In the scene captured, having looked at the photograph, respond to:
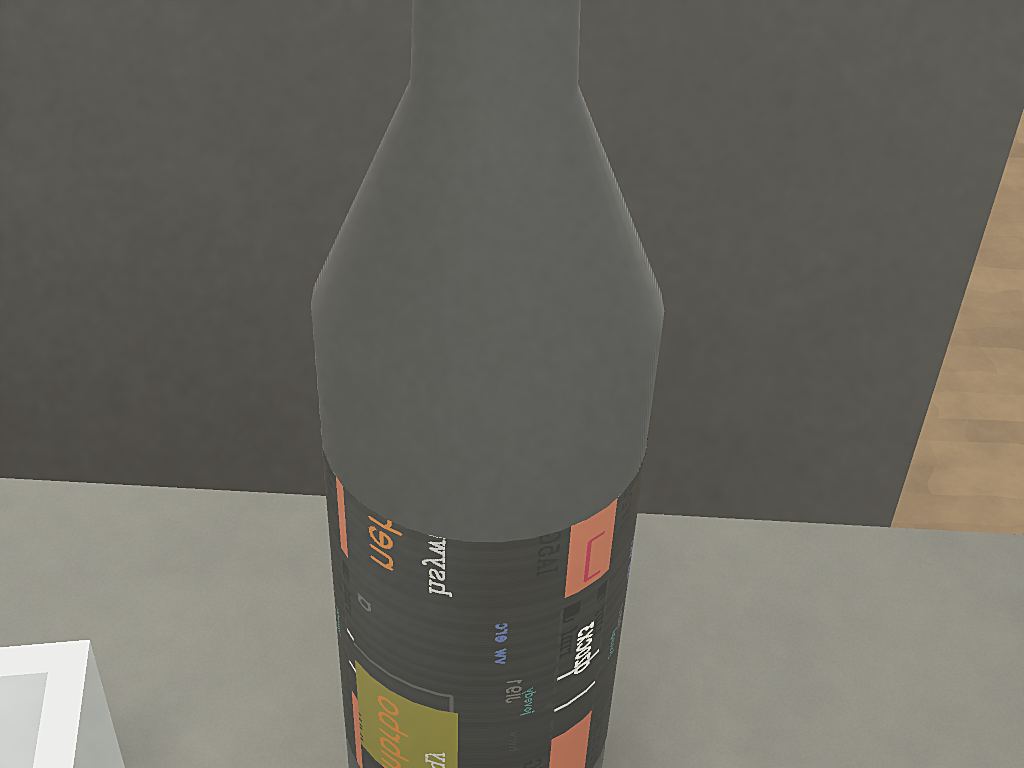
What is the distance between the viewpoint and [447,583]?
0.287 m

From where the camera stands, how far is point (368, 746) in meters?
0.347

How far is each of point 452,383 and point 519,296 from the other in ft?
0.070

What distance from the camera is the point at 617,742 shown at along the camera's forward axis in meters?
0.417

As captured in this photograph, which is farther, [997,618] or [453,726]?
[997,618]

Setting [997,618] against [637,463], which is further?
[997,618]

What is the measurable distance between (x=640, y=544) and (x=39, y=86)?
42.9 centimetres

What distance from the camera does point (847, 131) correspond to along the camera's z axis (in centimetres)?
69.5

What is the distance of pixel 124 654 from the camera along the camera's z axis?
0.436 m

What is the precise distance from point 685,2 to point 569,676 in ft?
1.411

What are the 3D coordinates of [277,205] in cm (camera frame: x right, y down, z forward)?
(-13.3, -10.1, 74.0)

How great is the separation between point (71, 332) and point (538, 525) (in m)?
0.601

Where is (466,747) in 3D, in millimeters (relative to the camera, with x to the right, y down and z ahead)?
(-11, 90, 326)

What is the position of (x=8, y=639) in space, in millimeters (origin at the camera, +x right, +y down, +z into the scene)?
(-169, 86, 439)

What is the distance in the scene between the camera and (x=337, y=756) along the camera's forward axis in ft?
1.343

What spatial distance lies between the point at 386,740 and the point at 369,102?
435 millimetres

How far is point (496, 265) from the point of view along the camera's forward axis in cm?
24.6

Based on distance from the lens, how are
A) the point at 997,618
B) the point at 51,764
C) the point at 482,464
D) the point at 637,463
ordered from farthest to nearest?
1. the point at 997,618
2. the point at 51,764
3. the point at 637,463
4. the point at 482,464

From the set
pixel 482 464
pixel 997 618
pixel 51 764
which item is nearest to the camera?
pixel 482 464

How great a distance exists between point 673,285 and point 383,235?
52.6 centimetres

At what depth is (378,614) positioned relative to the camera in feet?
1.002

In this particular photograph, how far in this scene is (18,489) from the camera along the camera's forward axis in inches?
19.40
